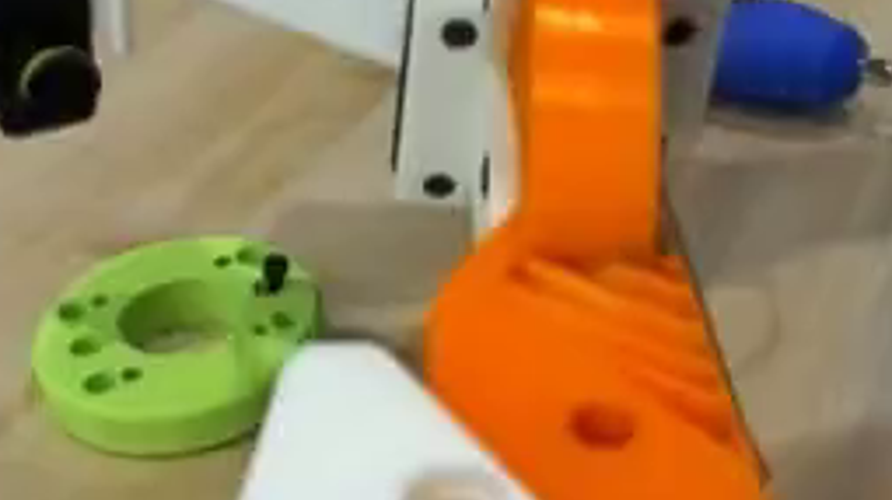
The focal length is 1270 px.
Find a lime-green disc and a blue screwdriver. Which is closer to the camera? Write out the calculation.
Lime-green disc: at (173, 333), depth ≈ 42.2 cm
Blue screwdriver: at (795, 68), depth ≈ 52.0 cm
Comparison: 42.2 < 52.0
Closer: lime-green disc
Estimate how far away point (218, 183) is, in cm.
49.9
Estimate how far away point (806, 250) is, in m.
0.47
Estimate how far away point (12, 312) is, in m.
0.43
